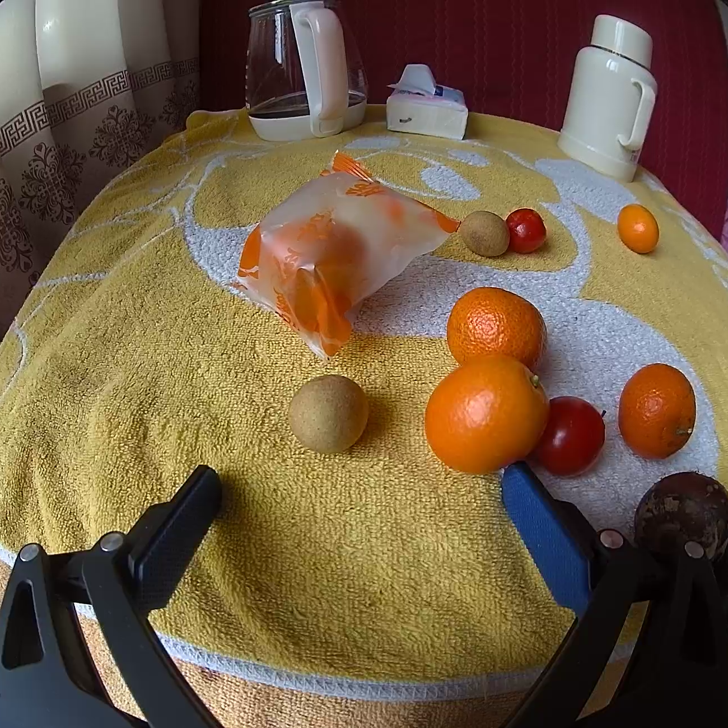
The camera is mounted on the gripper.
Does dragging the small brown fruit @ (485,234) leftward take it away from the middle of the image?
no
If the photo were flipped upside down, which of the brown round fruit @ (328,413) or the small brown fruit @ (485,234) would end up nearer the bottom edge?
the small brown fruit
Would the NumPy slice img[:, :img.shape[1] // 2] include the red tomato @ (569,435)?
no
